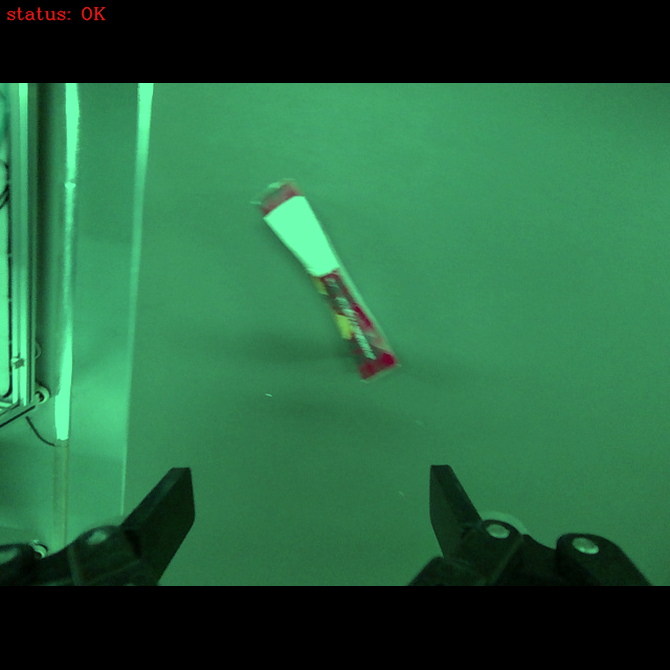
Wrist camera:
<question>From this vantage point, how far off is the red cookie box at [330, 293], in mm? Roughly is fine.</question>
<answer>390 mm</answer>
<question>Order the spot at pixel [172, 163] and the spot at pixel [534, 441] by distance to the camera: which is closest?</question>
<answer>the spot at pixel [172, 163]</answer>
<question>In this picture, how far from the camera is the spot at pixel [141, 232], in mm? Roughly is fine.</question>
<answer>489 mm</answer>
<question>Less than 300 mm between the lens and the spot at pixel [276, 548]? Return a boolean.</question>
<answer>false</answer>
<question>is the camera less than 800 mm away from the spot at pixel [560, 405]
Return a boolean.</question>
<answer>true</answer>
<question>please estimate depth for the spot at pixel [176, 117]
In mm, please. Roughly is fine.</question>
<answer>455 mm</answer>
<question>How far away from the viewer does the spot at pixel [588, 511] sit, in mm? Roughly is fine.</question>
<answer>584 mm</answer>
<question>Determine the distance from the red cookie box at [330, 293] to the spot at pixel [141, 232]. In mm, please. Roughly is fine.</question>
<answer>265 mm</answer>
